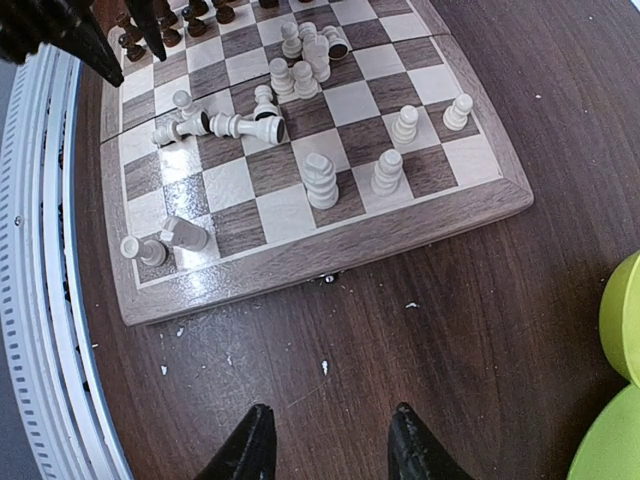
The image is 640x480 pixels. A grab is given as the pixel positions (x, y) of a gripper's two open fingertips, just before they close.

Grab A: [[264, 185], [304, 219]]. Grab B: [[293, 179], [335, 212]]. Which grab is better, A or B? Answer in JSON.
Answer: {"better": "B", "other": "slips"}

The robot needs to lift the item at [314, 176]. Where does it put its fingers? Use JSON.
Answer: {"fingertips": [[314, 226], [326, 148]]}

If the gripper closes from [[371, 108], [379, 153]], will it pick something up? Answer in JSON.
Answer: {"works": false, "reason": "slips"}

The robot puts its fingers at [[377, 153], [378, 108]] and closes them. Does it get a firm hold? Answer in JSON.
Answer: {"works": false, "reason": "slips"}

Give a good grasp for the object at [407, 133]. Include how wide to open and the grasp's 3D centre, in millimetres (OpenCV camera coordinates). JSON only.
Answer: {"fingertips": [[368, 130], [438, 131]], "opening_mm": 45, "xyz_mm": [49, -66, 199]}

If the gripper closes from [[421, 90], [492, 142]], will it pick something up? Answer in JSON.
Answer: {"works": true}

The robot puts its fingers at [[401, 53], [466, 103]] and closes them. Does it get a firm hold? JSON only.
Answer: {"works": false, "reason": "finger_hits_object"}

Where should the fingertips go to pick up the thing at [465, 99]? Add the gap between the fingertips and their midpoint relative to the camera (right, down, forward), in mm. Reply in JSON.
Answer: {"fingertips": [[452, 87], [461, 150]], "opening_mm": 47, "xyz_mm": [85, -78, 199]}

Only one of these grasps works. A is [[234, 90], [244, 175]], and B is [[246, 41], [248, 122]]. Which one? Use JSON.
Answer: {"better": "A", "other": "finger_hits_object"}

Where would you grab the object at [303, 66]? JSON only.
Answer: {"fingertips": [[241, 77], [247, 170]]}

